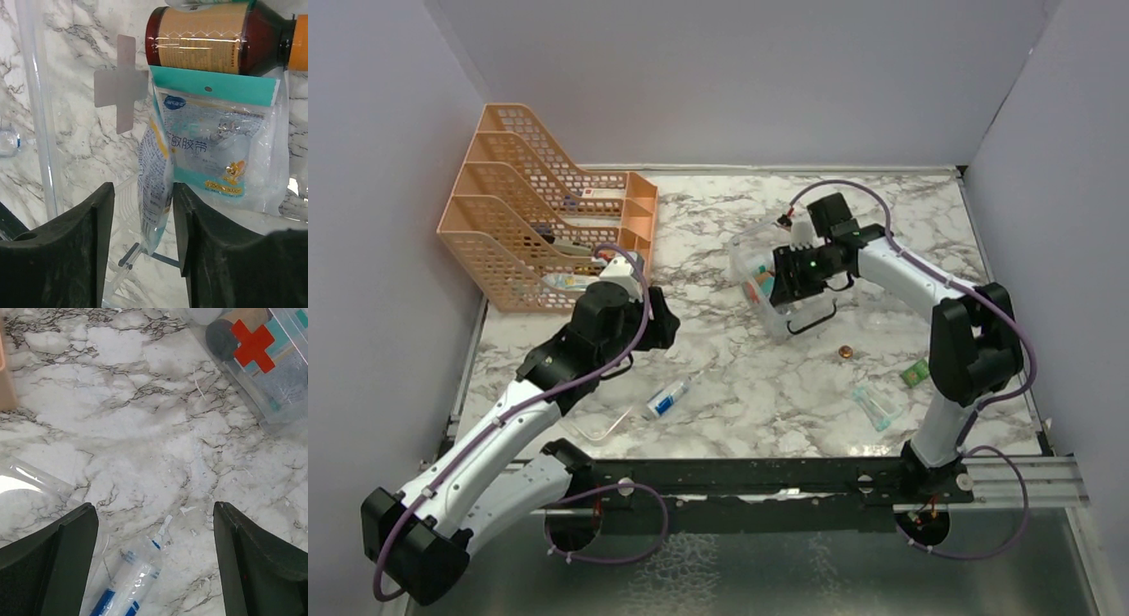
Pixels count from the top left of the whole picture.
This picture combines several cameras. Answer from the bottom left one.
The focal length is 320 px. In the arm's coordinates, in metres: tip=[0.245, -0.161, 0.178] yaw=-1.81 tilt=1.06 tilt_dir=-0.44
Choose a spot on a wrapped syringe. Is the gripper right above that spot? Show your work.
Wrapped syringe: pixel (121, 596)
Spot straight below the gripper: (103, 514)
Gap right in the picture: about 0.012 m
Gap up in the picture: about -0.071 m
Picture right, in the arm's axes = (cos(yaw), sin(yaw)) = (cos(-1.81), sin(-1.81)) = (-0.237, -0.972)
Picture up, in the arm's axes = (-sin(yaw), cos(yaw)) = (0.972, -0.237)
Move = gap right * picture right + gap up * picture up = 0.012 * (-0.237, -0.972) + (-0.071) * (0.972, -0.237) = (-0.072, 0.005) m
New position = tip + move = (0.245, -0.161) + (-0.072, 0.005) = (0.173, -0.156) m
Distance to move = sqrt((-0.072)^2 + 0.005^2) = 0.072 m
Lined up (within 0.02 m)? 0.072 >= 0.02, so no
